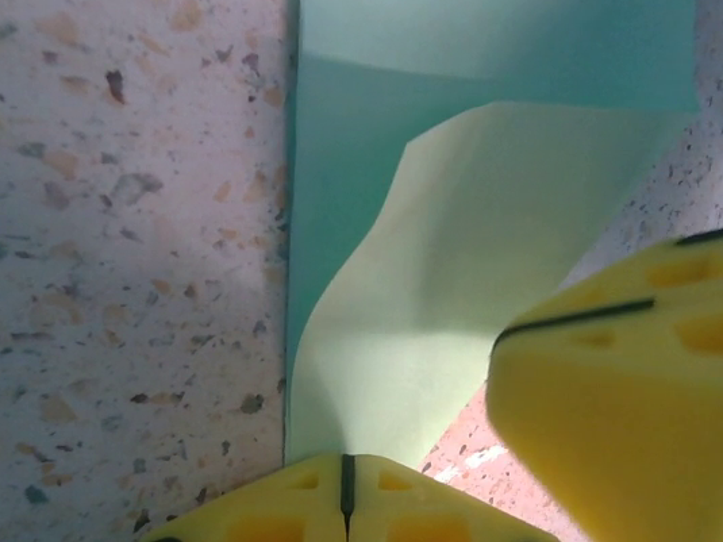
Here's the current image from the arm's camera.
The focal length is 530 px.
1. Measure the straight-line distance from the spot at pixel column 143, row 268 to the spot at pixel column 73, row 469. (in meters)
Best guess: 0.029 m.
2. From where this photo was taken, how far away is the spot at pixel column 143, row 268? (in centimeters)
Roughly 6.8 cm.
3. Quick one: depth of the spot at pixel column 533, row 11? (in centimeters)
Around 9.7 cm.
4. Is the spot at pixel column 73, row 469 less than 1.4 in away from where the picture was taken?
no
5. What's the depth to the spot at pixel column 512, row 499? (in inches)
5.0 in.
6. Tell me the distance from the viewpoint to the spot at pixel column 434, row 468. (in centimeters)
Estimated at 10.8 cm.
